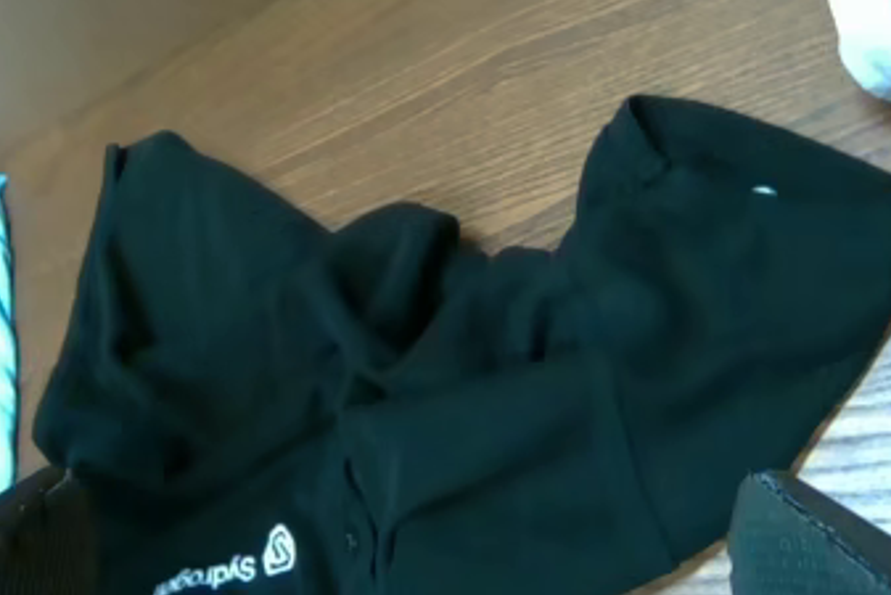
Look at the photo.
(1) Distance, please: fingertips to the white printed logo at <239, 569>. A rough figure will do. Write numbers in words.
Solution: thirty-six centimetres
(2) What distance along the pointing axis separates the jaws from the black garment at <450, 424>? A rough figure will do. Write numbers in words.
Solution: nineteen centimetres
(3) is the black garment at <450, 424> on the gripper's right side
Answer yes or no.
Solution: yes
